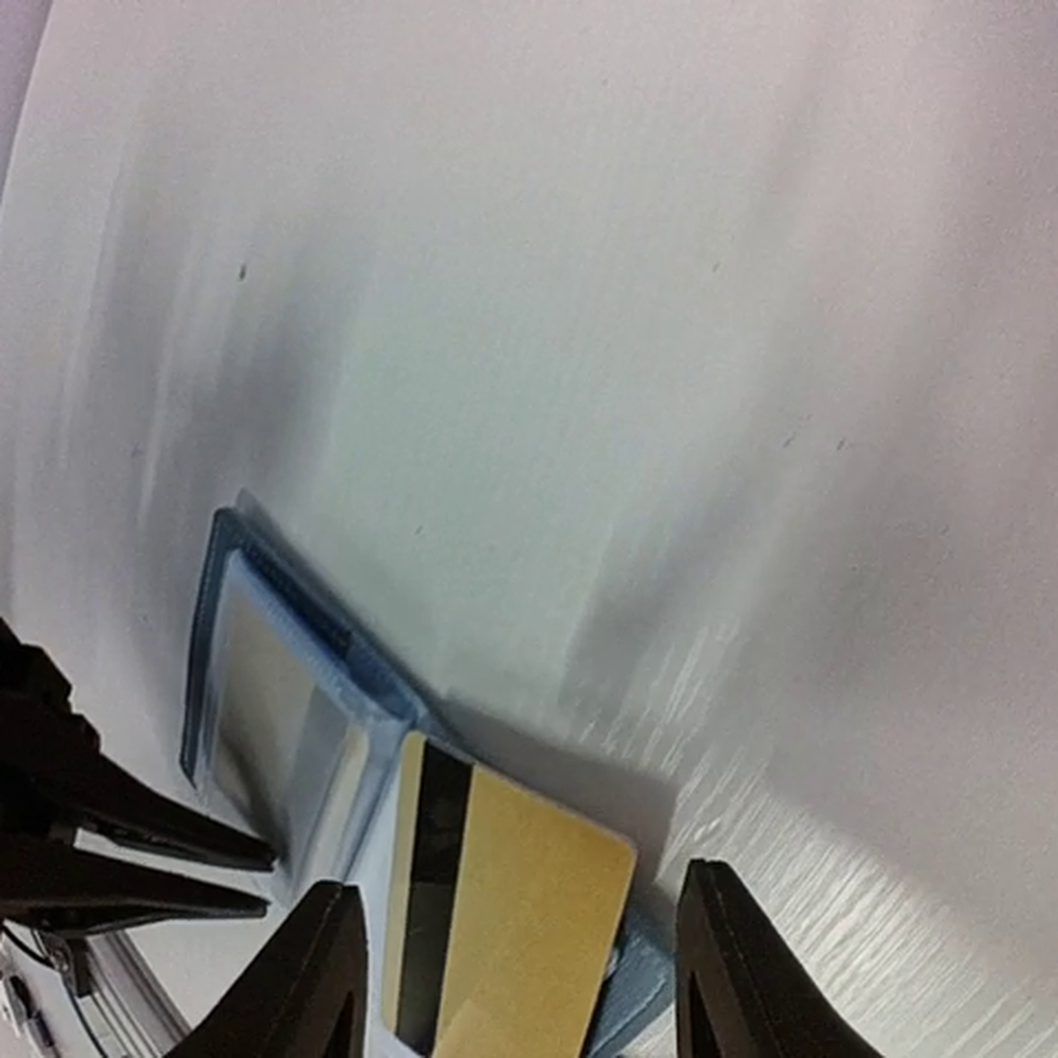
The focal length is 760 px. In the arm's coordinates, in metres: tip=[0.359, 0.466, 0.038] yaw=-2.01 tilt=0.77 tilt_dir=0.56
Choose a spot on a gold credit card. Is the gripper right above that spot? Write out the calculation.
Gold credit card: pixel (510, 887)
Where the gripper would land: (617, 837)
Offset right in the picture ≈ -0.023 m
Offset up in the picture ≈ -0.017 m
Picture right, in the arm's axes = (cos(yaw), sin(yaw)) = (cos(-2.01), sin(-2.01)) = (-0.425, -0.905)
Picture up, in the arm's axes = (-sin(yaw), cos(yaw)) = (0.905, -0.425)
Move = offset right · picture right + offset up · picture up = -0.023 · (-0.425, -0.905) + (-0.017) · (0.905, -0.425) = (-0.006, 0.028) m
Target = tip + move = (0.359, 0.466) + (-0.006, 0.028) = (0.353, 0.494) m
Length of the move = √((-0.006)² + 0.028²) = 0.029 m
Lined up (within 0.02 m)? 0.029 ≥ 0.02, so no
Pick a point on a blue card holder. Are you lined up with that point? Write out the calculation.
Blue card holder: pixel (250, 563)
Where the gripper would land: (617, 837)
Offset right in the picture ≈ -0.108 m
Offset up in the picture ≈ 0.039 m
Picture right, in the arm's axes = (cos(yaw), sin(yaw)) = (cos(-2.01), sin(-2.01)) = (-0.425, -0.905)
Picture up, in the arm's axes = (-sin(yaw), cos(yaw)) = (0.905, -0.425)
Move = offset right · picture right + offset up · picture up = -0.108 · (-0.425, -0.905) + 0.039 · (0.905, -0.425) = (0.081, 0.081) m
Target = tip + move = (0.359, 0.466) + (0.081, 0.081) = (0.440, 0.547) m
Length of the move = √(0.081² + 0.081²) = 0.115 m
Lined up (within 0.02 m)? 0.115 ≥ 0.02, so no
